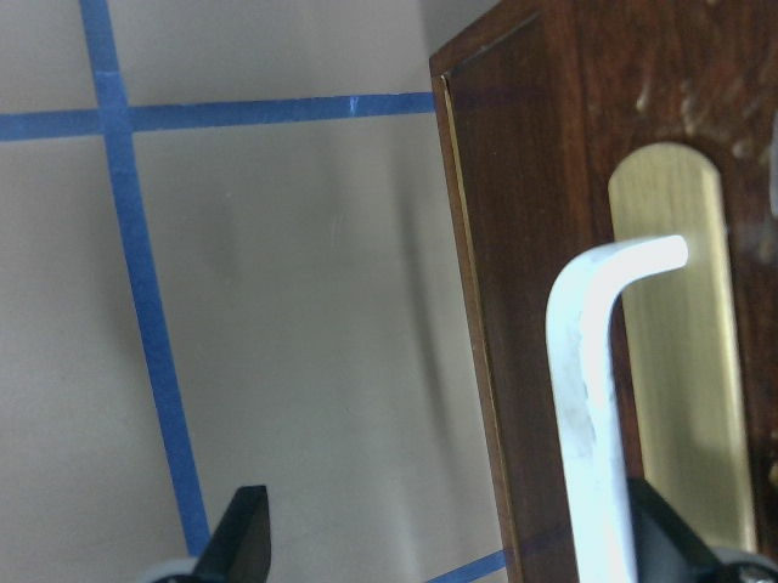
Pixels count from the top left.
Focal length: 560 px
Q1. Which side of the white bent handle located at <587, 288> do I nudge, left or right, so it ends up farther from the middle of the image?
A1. left

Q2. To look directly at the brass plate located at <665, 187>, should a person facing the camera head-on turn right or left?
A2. left

